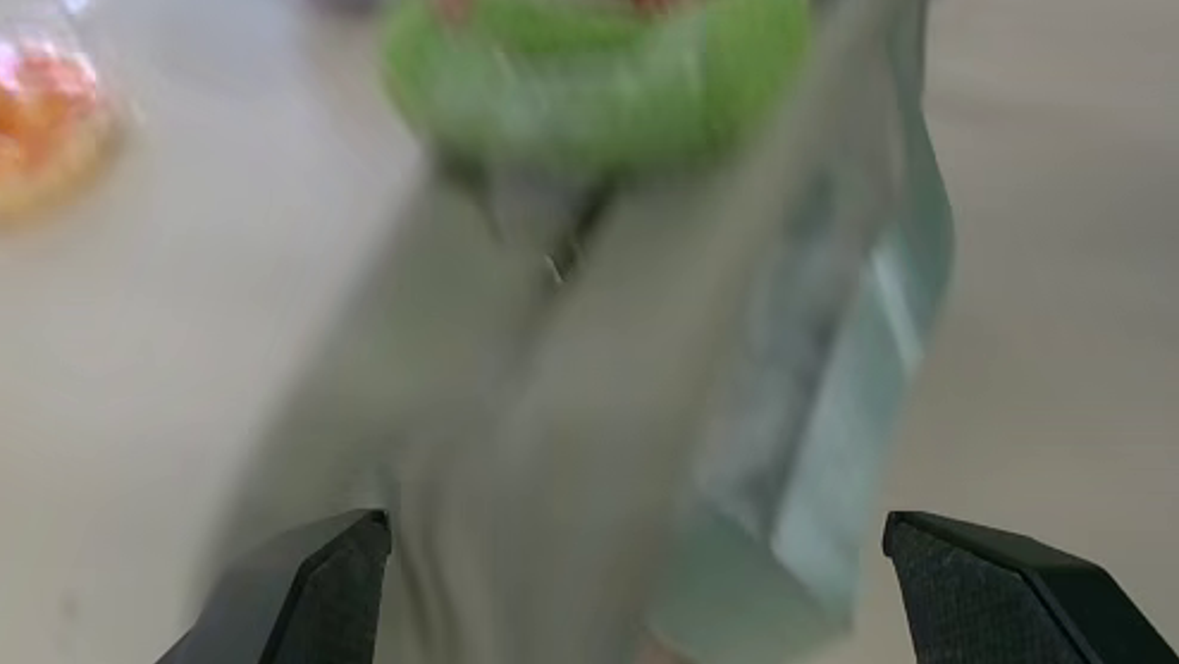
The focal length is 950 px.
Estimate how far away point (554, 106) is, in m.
0.16
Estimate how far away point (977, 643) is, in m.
0.09
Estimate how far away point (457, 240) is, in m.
0.17
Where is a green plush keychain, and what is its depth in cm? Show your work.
Pixel: (509, 72)
Edges: (386, 35), (789, 84)
Size in the image = √((789 - 386)² + (84 - 35)²) = 406 px
Real size ≈ 7.4 cm
Depth = focal length · real size / size in the image = 950 · 7.4 / 406 = 17.3 cm
